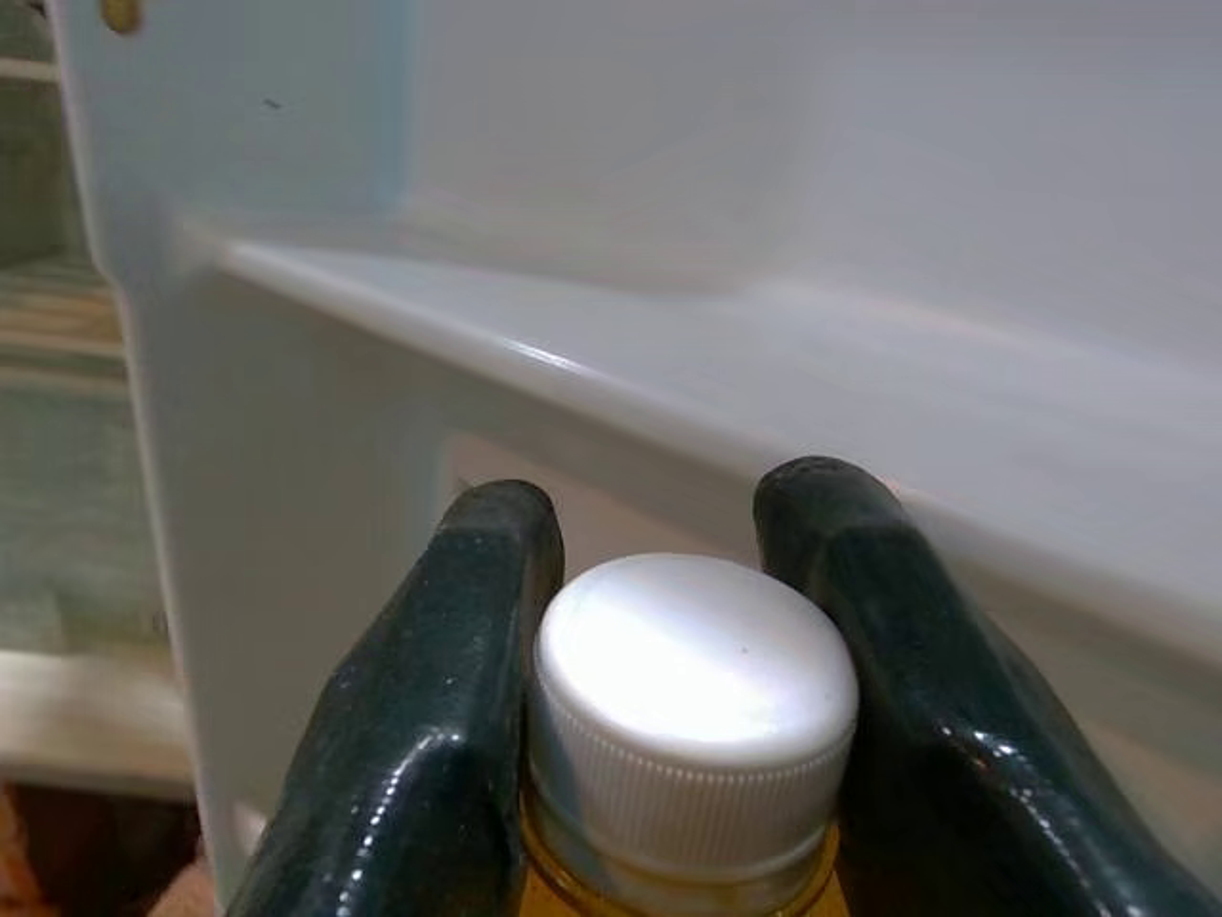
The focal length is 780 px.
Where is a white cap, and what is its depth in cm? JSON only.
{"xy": [694, 688], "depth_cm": 6.1}
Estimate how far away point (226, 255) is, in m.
0.202
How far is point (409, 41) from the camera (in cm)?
22.3
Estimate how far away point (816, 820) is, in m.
0.062
